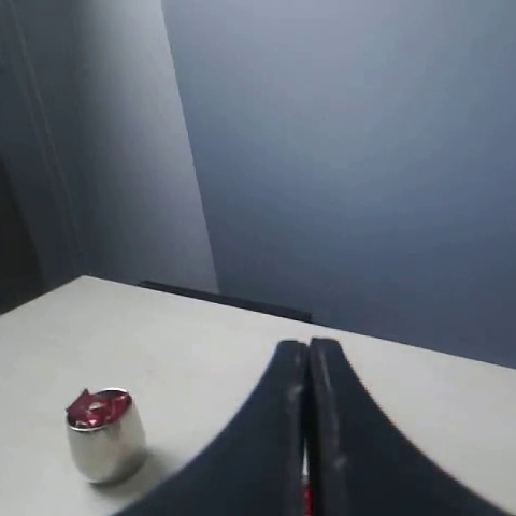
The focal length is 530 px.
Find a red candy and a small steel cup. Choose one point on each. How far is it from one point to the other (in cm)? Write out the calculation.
Red candy: pixel (91, 411), depth ≈ 54.8 cm
Small steel cup: pixel (109, 452), depth ≈ 53.9 cm
Offset in the image plane ≈ 4.4 cm
Depth offset = 54.8 − 53.9 = 0.9 cm
Distance = √(offset in the image plane² + depth offset²) = √(4.4² + 0.9²) = 4.5 cm
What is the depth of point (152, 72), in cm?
119.4
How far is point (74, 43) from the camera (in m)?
1.31
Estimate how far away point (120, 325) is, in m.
0.89
